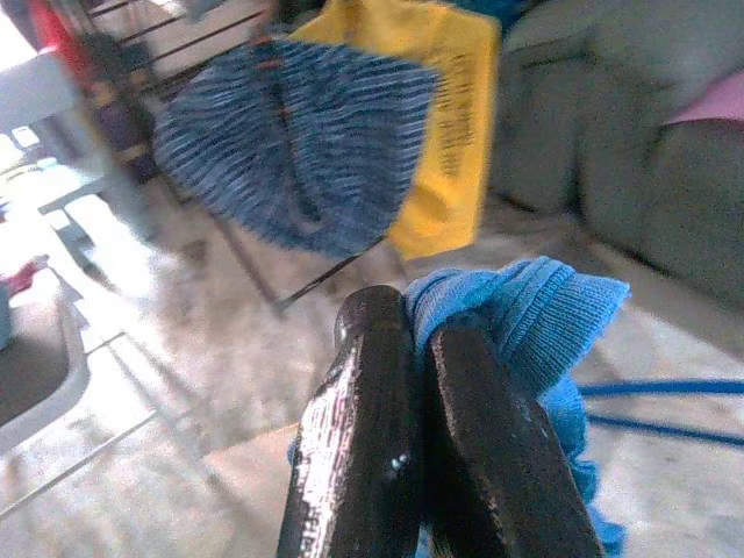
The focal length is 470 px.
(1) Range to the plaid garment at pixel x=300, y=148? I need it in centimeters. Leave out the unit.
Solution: 67.6
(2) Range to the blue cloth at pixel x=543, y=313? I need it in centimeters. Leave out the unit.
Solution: 8.2
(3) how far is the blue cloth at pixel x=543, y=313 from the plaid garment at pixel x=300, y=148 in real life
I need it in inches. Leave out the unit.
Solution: 25.2
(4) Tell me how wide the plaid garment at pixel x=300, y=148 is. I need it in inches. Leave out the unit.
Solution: 14.5
